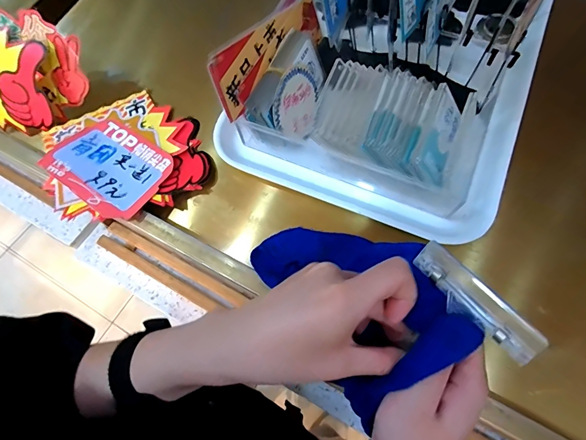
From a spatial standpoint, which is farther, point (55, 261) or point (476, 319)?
point (55, 261)

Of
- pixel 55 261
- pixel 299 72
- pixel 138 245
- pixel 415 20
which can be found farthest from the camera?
pixel 55 261

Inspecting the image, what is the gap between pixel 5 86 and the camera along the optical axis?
1.316ft

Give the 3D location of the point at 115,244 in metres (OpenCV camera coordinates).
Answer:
(-0.371, 0.050, 0.739)

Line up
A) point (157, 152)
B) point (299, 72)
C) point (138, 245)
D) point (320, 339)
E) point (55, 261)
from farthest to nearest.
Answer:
point (55, 261) > point (138, 245) > point (157, 152) > point (299, 72) > point (320, 339)

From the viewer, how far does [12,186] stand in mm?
821

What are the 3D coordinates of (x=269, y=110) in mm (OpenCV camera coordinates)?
(-22, -104, 334)

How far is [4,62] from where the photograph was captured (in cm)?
39.2

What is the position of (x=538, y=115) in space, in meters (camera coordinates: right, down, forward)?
(0.459, -0.194, 0.661)

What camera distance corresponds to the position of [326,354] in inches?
7.90

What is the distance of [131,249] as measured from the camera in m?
0.739

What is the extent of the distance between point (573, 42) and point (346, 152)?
587 millimetres

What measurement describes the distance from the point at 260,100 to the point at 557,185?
58.8 cm

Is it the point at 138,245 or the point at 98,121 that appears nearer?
the point at 98,121

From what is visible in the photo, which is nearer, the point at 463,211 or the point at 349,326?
the point at 349,326

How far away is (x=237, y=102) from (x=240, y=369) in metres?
0.241

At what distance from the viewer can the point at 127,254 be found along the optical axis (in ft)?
2.401

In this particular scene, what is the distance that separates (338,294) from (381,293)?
0.025m

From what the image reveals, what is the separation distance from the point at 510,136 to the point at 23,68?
0.527 meters

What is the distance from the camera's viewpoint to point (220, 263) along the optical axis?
345 mm

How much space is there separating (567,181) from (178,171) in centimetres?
65.1

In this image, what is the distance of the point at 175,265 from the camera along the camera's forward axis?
73.6 centimetres

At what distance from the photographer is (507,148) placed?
0.361 meters
